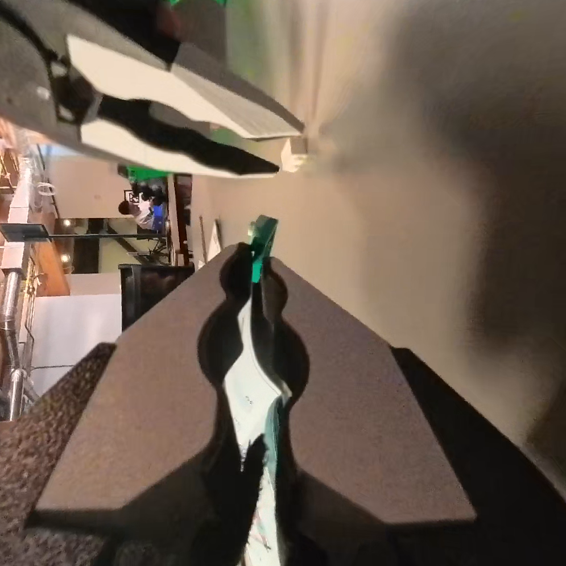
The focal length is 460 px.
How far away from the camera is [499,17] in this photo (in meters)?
0.105

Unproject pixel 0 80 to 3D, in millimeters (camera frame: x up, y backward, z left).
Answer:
(89, -199, 126)

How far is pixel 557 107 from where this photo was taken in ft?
0.301

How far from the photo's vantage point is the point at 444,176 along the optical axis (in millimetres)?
125

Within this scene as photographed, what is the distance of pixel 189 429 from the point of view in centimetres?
7.5

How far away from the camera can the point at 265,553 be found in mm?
318

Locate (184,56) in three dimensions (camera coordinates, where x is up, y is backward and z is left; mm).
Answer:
(89, -185, 40)

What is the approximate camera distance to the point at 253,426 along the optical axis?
0.333 m

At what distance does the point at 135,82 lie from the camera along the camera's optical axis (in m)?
0.191

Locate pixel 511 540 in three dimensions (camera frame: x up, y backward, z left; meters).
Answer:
(-0.035, -0.062, -0.030)

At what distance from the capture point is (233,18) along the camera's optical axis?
399 millimetres

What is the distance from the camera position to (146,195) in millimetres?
3688
